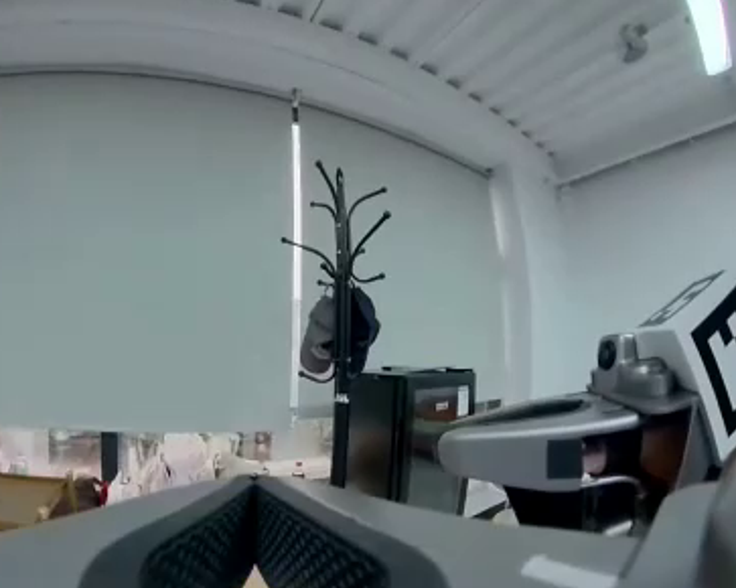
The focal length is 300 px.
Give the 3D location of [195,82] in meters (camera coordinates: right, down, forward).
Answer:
(-0.863, -1.249, 1.385)

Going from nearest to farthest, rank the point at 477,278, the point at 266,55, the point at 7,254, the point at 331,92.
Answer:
the point at 7,254 < the point at 266,55 < the point at 331,92 < the point at 477,278

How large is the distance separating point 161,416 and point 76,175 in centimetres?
121.3

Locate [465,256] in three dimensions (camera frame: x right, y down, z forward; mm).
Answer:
(718, -276, 2368)

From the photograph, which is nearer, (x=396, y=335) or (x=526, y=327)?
(x=396, y=335)

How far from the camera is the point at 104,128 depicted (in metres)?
1.055

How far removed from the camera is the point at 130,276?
104.5 centimetres

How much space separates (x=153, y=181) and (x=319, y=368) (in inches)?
45.64

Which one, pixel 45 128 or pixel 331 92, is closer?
pixel 45 128

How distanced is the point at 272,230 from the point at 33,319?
120.6 centimetres

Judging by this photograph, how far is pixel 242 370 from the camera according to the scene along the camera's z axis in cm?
127.6

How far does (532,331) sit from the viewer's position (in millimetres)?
2410

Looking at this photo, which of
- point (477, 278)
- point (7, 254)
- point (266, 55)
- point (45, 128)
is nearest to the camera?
point (7, 254)

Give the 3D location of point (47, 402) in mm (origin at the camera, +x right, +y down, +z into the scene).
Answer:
(-1254, 430, 732)

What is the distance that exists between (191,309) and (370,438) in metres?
0.923

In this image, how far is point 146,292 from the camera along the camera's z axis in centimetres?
107.7

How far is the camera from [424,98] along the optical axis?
2.049m

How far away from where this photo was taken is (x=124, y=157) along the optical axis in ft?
3.610

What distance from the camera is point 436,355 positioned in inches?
79.25

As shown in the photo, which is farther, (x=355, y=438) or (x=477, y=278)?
(x=477, y=278)

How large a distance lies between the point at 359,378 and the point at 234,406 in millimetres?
596

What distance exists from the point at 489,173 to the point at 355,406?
251.3 cm

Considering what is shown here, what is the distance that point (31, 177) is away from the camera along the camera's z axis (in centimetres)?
81.1
